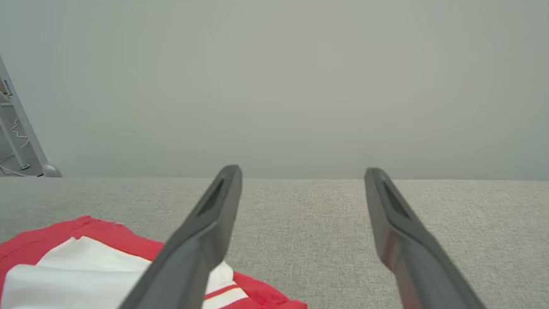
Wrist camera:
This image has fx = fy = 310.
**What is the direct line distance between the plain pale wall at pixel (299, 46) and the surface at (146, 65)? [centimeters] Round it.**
Around 29 cm.

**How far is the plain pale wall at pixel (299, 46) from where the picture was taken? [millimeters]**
514 mm.

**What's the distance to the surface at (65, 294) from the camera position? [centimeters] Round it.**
It's 19 cm away.

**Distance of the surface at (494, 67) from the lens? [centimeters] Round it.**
Roughly 47 cm.

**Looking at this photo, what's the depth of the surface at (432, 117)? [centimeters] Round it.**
I'd estimate 53 cm.

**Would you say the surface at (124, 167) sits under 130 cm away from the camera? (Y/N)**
Y

